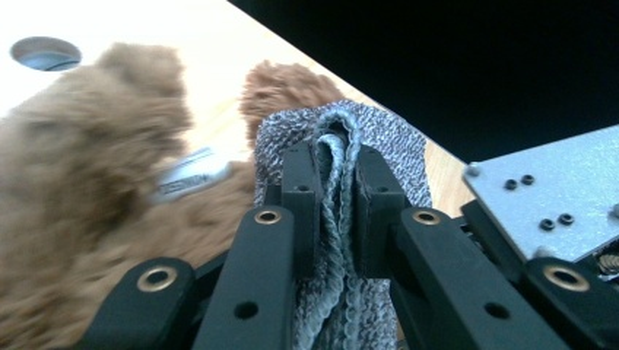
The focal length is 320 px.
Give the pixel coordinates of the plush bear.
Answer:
(81, 181)

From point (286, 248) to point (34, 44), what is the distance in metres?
0.34

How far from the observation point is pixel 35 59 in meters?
0.27

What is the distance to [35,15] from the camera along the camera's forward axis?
0.972 feet

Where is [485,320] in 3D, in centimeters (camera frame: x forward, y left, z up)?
(4.8, -2.7, -2.2)

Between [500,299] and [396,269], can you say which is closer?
[500,299]

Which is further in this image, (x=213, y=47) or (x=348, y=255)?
(x=213, y=47)

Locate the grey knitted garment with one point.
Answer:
(387,146)

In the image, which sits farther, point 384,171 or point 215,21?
point 215,21

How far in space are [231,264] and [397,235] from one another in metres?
0.04

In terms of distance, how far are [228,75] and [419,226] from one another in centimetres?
31.7

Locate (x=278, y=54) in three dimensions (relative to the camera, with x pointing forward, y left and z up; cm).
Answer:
(40.4, 4.0, 15.4)

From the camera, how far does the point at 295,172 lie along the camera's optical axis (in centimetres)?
9.2

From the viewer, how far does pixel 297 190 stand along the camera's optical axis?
0.274 feet

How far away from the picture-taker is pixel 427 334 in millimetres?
62

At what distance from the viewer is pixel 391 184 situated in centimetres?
8.5

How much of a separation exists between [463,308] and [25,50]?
36.5 cm

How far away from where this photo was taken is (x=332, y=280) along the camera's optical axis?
0.308ft

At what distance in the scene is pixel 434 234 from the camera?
6.9 centimetres
